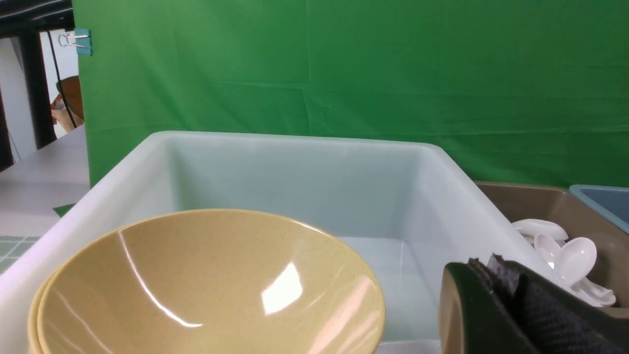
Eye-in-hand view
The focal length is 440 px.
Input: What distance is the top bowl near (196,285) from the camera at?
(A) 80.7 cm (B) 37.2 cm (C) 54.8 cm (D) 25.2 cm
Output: B
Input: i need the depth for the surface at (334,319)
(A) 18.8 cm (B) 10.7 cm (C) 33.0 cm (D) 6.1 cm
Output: C
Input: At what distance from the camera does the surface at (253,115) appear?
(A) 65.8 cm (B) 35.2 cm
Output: A
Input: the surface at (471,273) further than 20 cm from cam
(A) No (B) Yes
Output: A
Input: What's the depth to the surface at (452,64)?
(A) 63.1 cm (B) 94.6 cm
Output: A
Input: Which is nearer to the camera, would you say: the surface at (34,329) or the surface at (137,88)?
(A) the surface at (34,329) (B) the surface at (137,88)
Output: A
